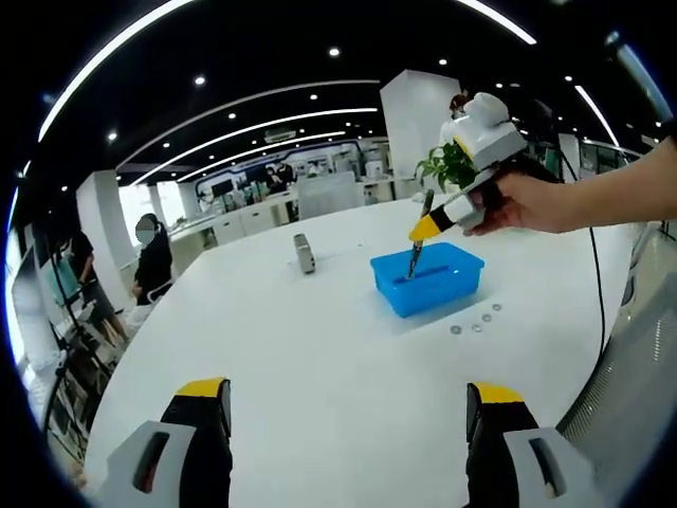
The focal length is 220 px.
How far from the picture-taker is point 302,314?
0.37 m

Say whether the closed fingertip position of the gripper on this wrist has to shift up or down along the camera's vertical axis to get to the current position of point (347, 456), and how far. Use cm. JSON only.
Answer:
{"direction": "down", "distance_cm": 10.9}

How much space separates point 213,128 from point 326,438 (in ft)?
16.20

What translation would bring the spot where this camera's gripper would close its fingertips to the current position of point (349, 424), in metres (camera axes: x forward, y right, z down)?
(0.071, -0.004, 0.093)

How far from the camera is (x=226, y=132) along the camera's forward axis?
3.47 m

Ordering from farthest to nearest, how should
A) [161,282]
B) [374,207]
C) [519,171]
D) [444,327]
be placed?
1. [161,282]
2. [374,207]
3. [444,327]
4. [519,171]

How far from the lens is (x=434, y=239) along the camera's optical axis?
0.58 m

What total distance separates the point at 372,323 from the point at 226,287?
413mm

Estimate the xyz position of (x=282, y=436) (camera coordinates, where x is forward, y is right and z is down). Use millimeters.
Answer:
(178, -69, 168)

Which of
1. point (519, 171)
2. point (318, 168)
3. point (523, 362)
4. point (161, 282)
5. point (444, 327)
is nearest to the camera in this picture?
point (519, 171)

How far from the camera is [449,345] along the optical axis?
0.26 metres

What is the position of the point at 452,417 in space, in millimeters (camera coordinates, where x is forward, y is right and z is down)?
(169, 100, 141)

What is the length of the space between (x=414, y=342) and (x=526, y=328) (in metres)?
0.17

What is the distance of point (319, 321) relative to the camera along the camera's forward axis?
349mm

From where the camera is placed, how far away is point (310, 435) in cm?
17.9

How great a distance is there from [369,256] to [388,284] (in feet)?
0.75

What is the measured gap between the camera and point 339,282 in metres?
0.45

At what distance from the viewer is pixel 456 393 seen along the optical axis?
0.19 meters

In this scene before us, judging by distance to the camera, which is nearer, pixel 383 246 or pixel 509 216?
pixel 509 216

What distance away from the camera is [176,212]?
4286mm

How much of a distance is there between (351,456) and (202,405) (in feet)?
0.52

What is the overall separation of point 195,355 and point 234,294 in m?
0.20

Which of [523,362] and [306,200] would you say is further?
[306,200]

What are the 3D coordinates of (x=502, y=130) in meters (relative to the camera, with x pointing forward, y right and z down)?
(0.143, 0.146, -0.136)

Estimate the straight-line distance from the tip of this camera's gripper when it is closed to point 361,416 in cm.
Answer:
11.7

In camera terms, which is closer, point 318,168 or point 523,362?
point 523,362

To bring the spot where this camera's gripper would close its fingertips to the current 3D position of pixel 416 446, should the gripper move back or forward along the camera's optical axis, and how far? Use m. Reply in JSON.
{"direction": "forward", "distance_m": 0.037}
